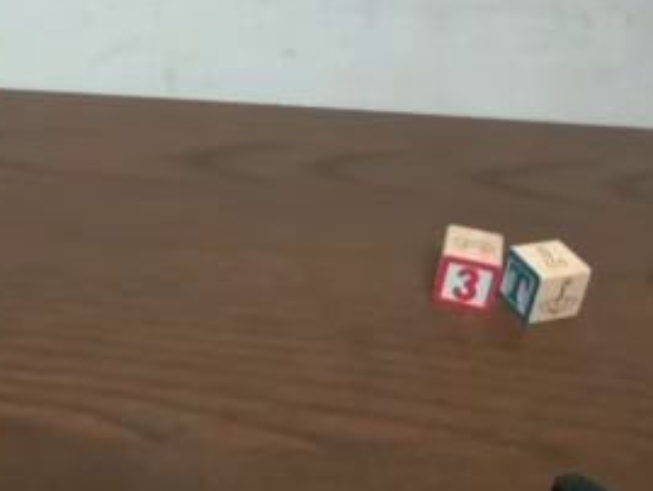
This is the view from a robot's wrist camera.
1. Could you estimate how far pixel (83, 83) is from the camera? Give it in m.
0.589 m
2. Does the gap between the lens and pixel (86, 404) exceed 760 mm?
No
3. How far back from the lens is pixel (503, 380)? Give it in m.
0.376 m
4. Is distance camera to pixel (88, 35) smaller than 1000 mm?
Yes
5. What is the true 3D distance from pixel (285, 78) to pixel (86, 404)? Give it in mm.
338 mm
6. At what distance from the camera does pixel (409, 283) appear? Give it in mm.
433 mm
